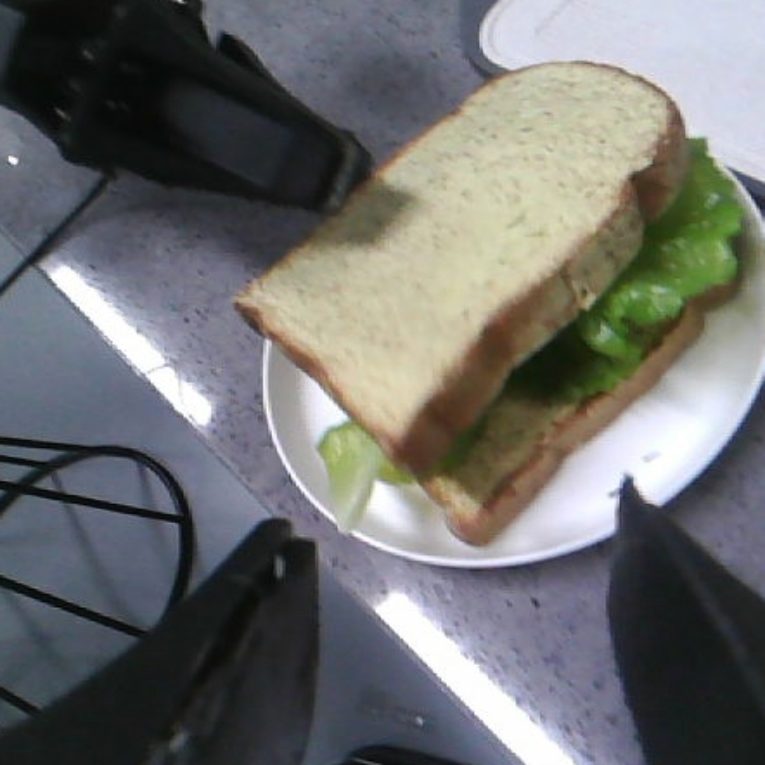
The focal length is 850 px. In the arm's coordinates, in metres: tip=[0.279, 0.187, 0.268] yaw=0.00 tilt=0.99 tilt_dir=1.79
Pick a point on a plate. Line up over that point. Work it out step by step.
Plate: at (663, 440)
Where the gripper would land: (639, 750)
Offset right in the image ≈ 0.022 m
Offset up in the image ≈ 0.087 m
Image right, in the arm's axes = (cos(yaw), sin(yaw)) = (cos(0.00), sin(0.00)) = (1.000, 0.000)
Image up, in the arm's axes = (-sin(yaw), cos(yaw)) = (0.000, 1.000)
Move = offset right · image right + offset up · image up = 0.022 · (1.000, 0.000) + 0.087 · (0.000, 1.000) = (0.022, 0.087) m
New position = tip + move = (0.279, 0.187) + (0.022, 0.087) = (0.301, 0.274) m
Distance to move = √(0.022² + 0.087²) = 0.090 m
Lined up before moving (within 0.02 m)? 0.090 ≥ 0.02, so no
